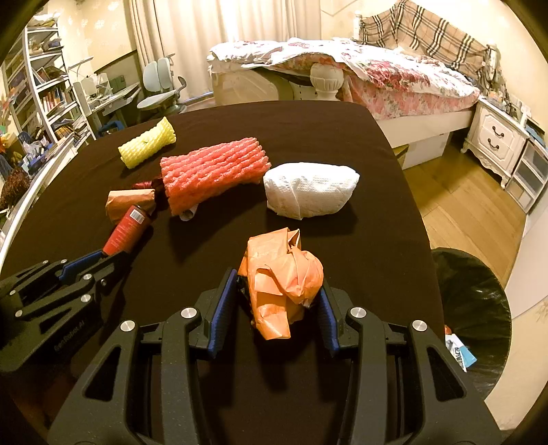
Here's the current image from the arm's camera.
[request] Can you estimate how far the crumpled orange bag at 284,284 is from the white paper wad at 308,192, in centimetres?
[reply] Around 6.9 cm.
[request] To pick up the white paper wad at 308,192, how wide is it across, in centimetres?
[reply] 3.7 cm wide.
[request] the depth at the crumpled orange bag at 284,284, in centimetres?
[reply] About 8.6 cm.
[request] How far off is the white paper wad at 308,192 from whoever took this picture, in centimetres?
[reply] That's 13.5 cm.
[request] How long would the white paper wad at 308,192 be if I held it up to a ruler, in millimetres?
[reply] Around 59 mm long.
